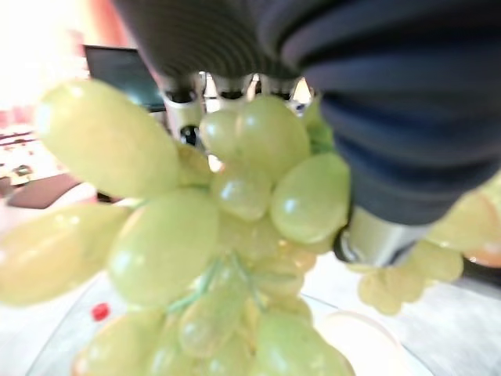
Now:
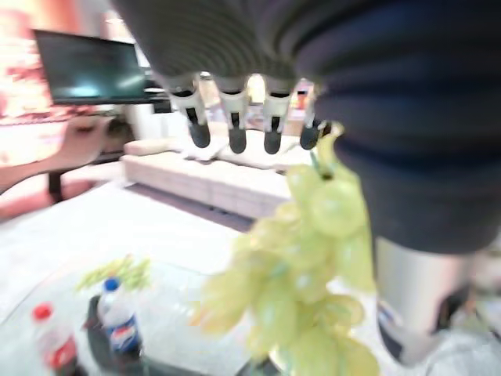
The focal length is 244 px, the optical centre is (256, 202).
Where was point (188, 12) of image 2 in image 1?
on the gripper
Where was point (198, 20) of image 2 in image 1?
on the gripper
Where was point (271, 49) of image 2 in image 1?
on the gripper
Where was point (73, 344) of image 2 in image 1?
hidden
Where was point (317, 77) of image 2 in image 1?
on the gripper
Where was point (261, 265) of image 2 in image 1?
moved
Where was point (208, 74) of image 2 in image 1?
on the gripper
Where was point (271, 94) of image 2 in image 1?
on the gripper
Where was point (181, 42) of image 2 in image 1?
on the gripper
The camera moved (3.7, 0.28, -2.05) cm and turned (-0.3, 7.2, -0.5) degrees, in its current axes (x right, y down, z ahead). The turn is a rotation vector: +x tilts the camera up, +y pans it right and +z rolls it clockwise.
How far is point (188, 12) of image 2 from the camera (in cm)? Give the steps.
Match in image 1: it moves with the camera, so can't triangulate
Depth by eye ≈ 5.5 cm
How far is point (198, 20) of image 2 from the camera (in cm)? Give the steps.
Match in image 1: it moves with the camera, so can't triangulate
Depth by eye ≈ 5.6 cm
